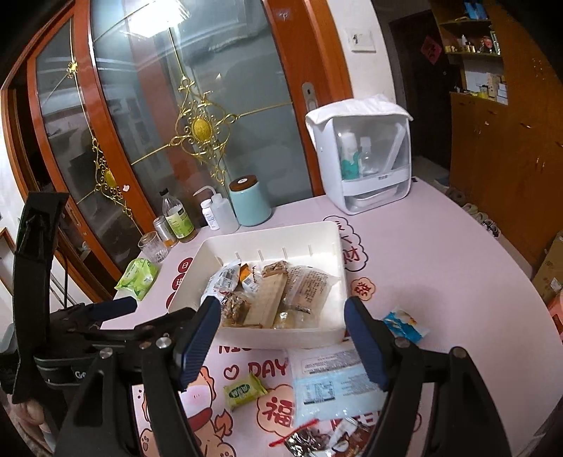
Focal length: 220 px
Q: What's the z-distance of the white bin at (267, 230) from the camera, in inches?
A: 18.1 inches
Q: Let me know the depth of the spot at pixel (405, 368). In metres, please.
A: 0.057 metres
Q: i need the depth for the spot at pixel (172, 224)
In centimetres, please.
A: 63.4 centimetres
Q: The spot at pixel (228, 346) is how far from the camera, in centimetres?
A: 35.4 centimetres
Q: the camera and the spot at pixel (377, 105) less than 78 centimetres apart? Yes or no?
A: Yes
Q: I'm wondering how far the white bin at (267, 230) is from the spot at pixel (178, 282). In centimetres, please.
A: 29.2 centimetres
